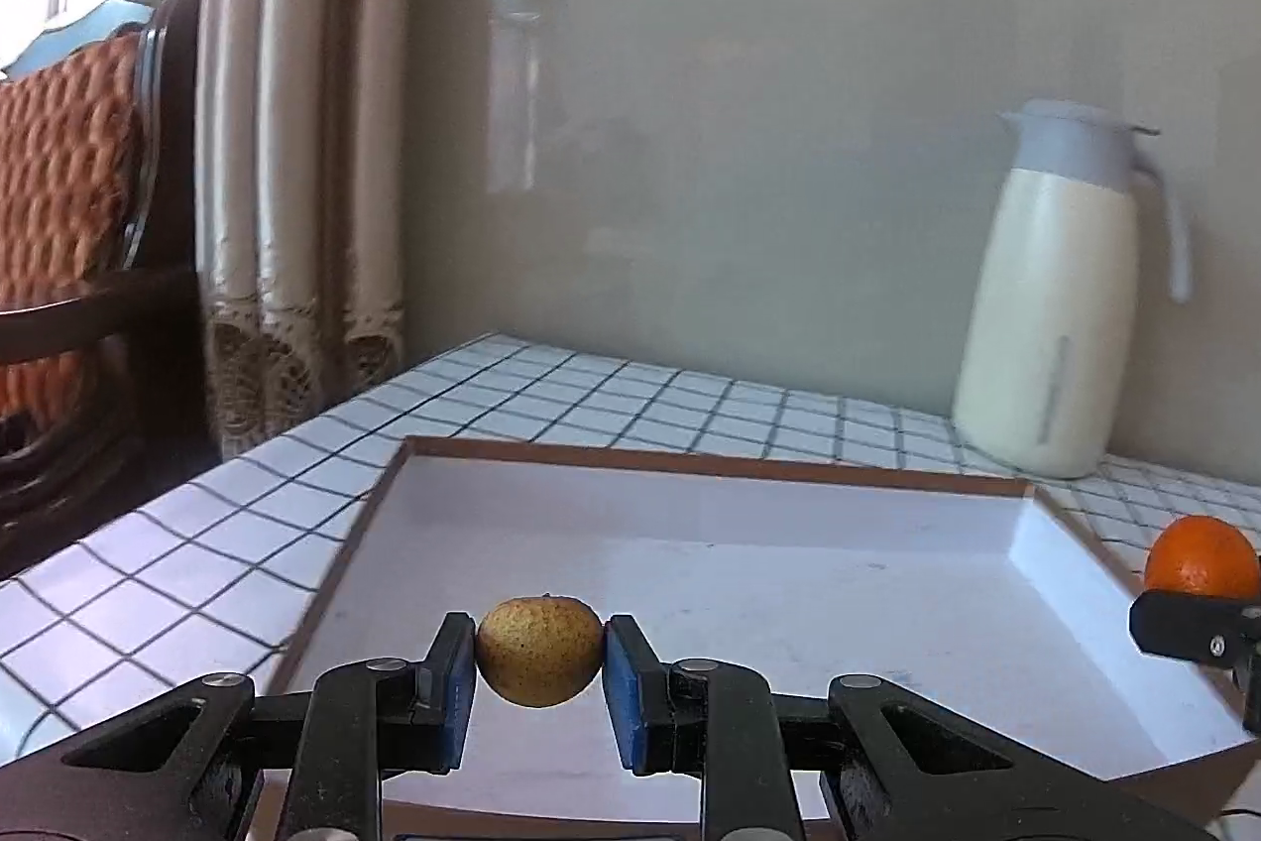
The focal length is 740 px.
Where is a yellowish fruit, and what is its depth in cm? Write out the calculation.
Position in the image: (538, 649)
Opposite edges: (539, 597), (539, 707)
Size in the image = 707 - 597 = 110 px
True size ~ 2.2 cm
Distance from the camera = focal length * true size / size in the image = 740 * 2.2 / 110 = 14.8 cm
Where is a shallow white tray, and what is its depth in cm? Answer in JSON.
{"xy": [963, 591], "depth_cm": 31.5}
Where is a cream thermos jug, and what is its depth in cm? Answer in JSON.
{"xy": [1056, 291], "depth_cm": 41.0}
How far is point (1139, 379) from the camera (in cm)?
48.7
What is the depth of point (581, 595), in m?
0.308
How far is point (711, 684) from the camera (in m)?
0.100
